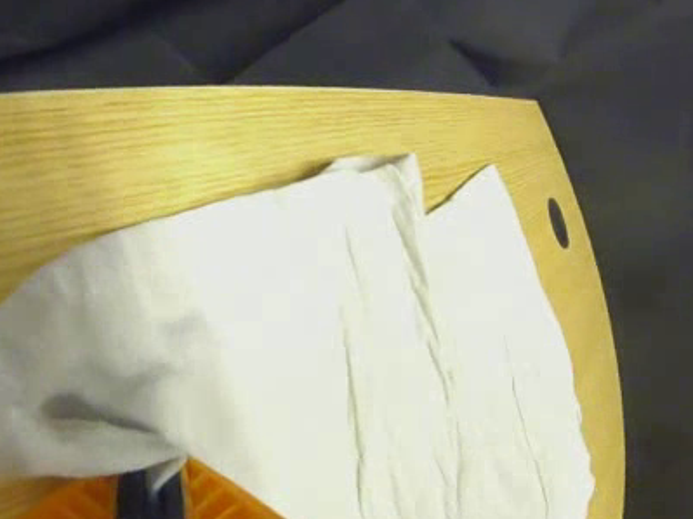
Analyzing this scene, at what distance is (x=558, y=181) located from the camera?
1.831ft

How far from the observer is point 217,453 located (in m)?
0.160

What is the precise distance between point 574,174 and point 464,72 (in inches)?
7.74

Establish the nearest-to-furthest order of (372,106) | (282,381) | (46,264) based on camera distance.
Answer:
(46,264) < (282,381) < (372,106)

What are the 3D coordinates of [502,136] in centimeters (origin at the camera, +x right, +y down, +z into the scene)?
(13.8, -11.2, 45.2)

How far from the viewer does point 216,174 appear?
19.5 centimetres

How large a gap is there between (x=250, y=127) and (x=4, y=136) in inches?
4.04

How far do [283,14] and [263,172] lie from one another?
461 mm

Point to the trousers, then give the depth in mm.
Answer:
(308,328), 207 mm

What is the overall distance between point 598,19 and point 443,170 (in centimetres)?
38.4

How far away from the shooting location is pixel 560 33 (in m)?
0.544

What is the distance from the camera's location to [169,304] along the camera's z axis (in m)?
0.162

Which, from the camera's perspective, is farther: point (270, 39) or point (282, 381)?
point (270, 39)

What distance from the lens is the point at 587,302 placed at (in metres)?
0.537

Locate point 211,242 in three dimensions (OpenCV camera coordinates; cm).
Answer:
(-4.5, -0.6, 18.0)

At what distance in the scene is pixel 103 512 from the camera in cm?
10.0

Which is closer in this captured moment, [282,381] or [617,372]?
[282,381]

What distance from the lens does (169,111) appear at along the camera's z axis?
0.185 m
